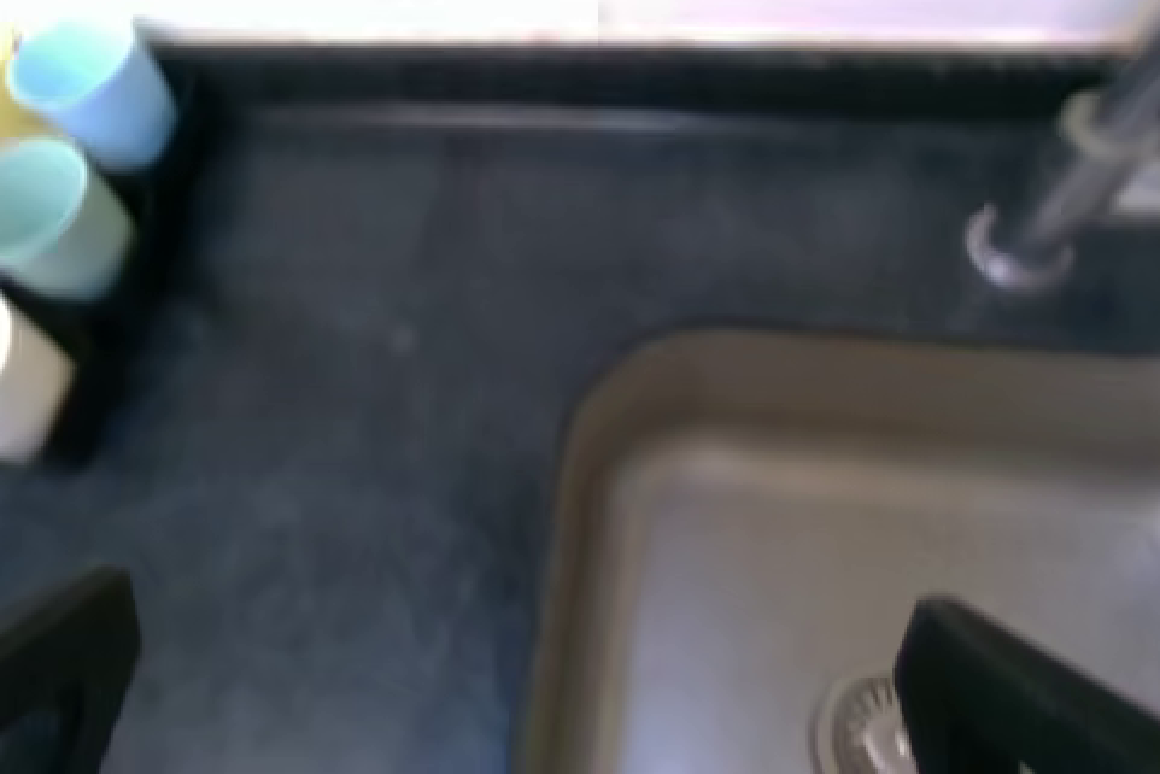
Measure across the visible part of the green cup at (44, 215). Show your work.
Real span ~ 7.3 cm
Opposite edges: (11, 277), (79, 152)
Apparent span = sqrt((79 - 11)**2 + (277 - 152)**2) = 142 px
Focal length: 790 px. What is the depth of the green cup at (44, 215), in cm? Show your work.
Depth = focal length * real span / apparent span = 790 * 7.3 / 142 = 40.6 cm
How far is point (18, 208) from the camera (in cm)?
41.5
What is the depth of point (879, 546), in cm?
35.7
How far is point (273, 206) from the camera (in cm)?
48.1
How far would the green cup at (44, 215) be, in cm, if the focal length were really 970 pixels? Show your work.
Depth = focal length * real span / apparent span = 970 * 7.3 / 142 = 49.9 cm
